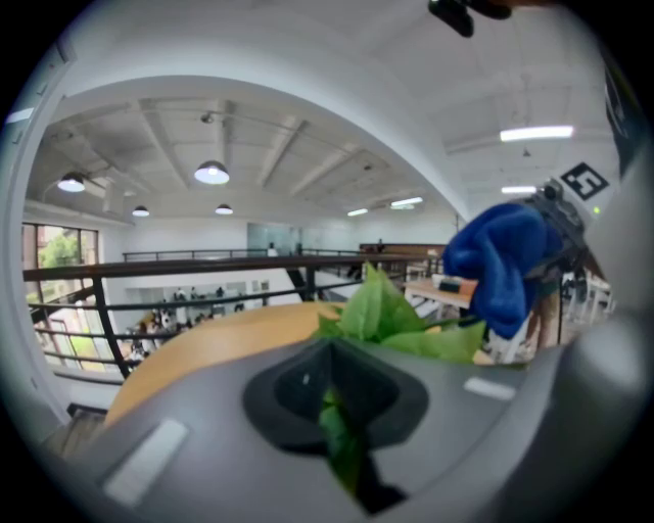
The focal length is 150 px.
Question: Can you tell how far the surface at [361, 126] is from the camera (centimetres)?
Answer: Approximately 109.5cm.

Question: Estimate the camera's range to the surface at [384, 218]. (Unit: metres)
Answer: 6.677m or so.

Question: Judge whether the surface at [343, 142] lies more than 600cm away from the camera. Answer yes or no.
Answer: No

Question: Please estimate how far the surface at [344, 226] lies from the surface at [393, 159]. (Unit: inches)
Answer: Somewhere around 258.3in.

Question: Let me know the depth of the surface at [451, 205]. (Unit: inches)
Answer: 109.5in from the camera.

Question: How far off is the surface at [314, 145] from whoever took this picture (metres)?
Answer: It's roughly 3.300m from the lens.

